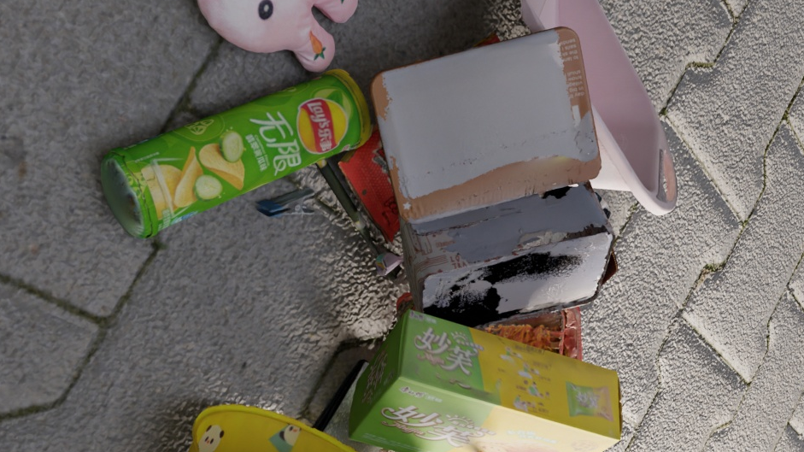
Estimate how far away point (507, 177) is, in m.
0.621
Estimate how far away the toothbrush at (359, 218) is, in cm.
75.6
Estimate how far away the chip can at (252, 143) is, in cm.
63.0
